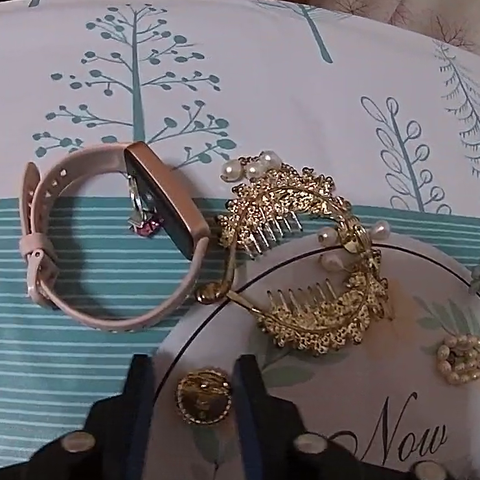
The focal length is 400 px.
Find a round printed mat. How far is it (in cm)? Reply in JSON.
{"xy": [415, 346], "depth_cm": 14.2}
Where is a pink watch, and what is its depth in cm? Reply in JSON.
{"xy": [118, 236], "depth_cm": 14.6}
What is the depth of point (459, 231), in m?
0.16
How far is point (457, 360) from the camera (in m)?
0.14
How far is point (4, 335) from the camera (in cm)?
13.0
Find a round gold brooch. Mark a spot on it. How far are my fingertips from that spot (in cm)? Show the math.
Where the fingertips would meet: pixel (186, 371), depth ≈ 13.1 cm
Round gold brooch: pixel (203, 399), depth ≈ 12.9 cm
Forward = object depth − fingertip depth = 12.9 − 13.1 = -0.2 cm
Right of the fingertips ≈ 0.6 cm
Down from the fingertips ≈ 0.9 cm
Total distance = √(forward² + right² + down²) = √((-0.2)² + 0.6² + 0.9²) = 1.1 cm
